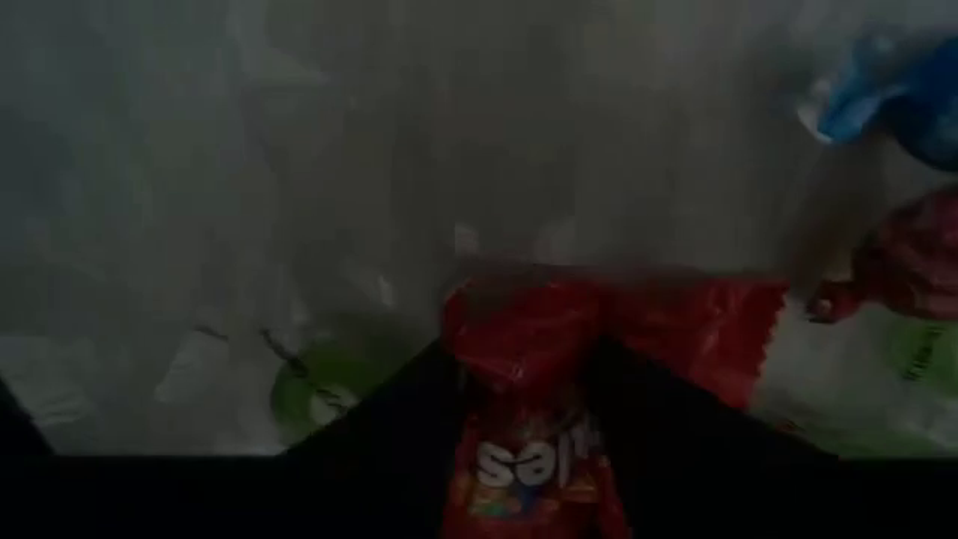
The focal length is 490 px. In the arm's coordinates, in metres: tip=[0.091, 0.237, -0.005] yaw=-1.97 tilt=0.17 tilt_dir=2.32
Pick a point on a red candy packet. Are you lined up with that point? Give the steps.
Red candy packet: at (527, 404)
Spot straight below the gripper: (528, 354)
Error right in the picture ~ -0.001 m
Error up in the picture ~ 0.002 m
Picture right, in the arm's axes = (cos(yaw), sin(yaw)) = (cos(-1.97), sin(-1.97)) = (-0.389, -0.921)
Picture up, in the arm's axes = (-sin(yaw), cos(yaw)) = (0.921, -0.389)
Move = error right * picture right + error up * picture up = -0.001 * (-0.389, -0.921) + 0.002 * (0.921, -0.389) = (0.002, 0.000) m
Goal = tip + move = (0.091, 0.237) + (0.002, 0.000) = (0.093, 0.237) m
Length of the move = sqrt(0.002**2 + 0.000**2) = 0.002 m
Lined up (within 0.02 m)? 0.002 < 0.02, so yes
